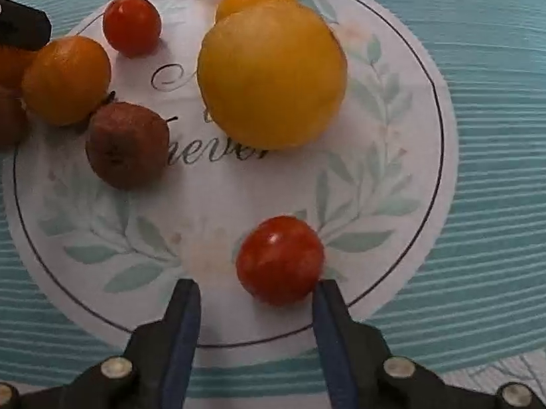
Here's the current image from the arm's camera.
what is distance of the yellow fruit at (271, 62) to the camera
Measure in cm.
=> 12.0 cm.
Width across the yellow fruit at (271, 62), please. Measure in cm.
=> 4.9 cm.
